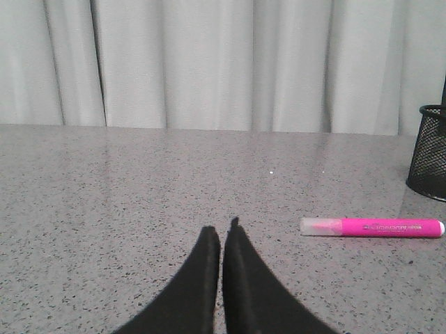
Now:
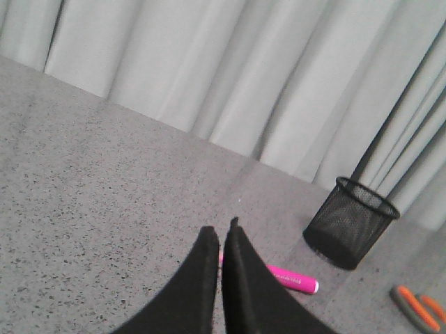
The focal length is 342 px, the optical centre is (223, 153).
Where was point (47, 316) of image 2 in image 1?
hidden
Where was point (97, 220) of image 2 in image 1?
[189, 224]
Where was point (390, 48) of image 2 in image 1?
out of view
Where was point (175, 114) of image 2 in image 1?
[230, 118]
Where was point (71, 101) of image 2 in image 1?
[136, 139]
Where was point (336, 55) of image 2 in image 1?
out of view
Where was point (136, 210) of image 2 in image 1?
[222, 207]
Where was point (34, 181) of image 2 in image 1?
[124, 209]
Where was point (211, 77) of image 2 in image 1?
[251, 69]
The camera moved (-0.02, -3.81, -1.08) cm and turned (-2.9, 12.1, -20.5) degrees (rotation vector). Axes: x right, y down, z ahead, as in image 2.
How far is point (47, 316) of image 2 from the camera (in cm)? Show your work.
Match in image 1: hidden, so can't triangulate
Depth by eye ≈ 21.8 cm
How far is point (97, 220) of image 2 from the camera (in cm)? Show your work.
Match in image 1: (189, 224)
Lens distortion: small
Without the rotation = (189, 224) rotated by (2.9, -12.1, 20.5) degrees = (94, 179)
Disparity in y = 179 - 220 = -41 px
Pixels from centre = 179 - 153 = 26 px
Depth = (focal length · move down - pixels from centre · move ahead) / disparity = (342 · (-3.81) - 26 · (-1.08)) / (-41) = (-1303.02 - (-28.08)) / (-41) = -1274.94 / (-41) = 31.1 cm
